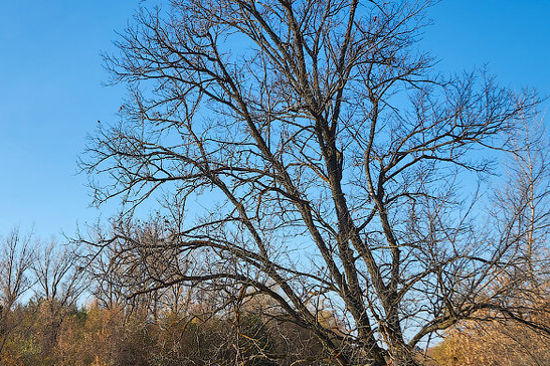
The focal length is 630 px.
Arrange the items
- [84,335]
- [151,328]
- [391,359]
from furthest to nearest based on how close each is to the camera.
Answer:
[84,335]
[151,328]
[391,359]

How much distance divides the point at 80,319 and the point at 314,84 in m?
38.9

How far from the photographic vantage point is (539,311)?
9.82m

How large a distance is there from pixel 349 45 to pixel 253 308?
4970 mm

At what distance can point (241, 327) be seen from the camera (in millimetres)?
10363

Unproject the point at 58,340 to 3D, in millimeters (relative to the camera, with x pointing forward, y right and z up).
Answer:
(33740, -12116, -8902)

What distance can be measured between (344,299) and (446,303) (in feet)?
4.45

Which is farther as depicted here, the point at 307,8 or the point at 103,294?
the point at 307,8

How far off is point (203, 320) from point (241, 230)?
1817 mm

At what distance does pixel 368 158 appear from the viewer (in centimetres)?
1096

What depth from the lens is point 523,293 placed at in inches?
385

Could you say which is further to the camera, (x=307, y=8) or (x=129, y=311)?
(x=307, y=8)

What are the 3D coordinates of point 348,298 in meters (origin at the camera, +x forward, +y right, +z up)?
(9.57, 1.01, -1.69)

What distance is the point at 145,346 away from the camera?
29.7 meters

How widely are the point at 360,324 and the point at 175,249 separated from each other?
9.45ft

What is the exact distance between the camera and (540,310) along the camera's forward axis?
10.2 m

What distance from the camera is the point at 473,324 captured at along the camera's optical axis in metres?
15.8

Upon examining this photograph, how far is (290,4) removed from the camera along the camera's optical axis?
36.5ft

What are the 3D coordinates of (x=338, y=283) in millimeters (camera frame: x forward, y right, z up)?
(9767, 889, -1503)

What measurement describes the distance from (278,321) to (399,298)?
1.78m

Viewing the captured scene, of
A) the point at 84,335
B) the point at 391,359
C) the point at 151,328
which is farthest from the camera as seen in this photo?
the point at 84,335

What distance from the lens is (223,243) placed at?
31.6 ft

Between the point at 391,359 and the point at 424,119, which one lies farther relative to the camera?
the point at 424,119
